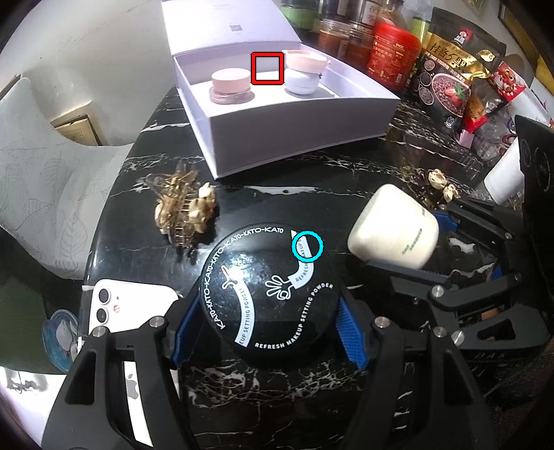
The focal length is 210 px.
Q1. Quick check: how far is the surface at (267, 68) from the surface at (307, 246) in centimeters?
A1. Roughly 34.9 centimetres.

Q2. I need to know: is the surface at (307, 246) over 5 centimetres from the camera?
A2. Yep.

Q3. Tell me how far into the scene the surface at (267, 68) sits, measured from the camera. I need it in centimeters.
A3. Roughly 30.8 centimetres.

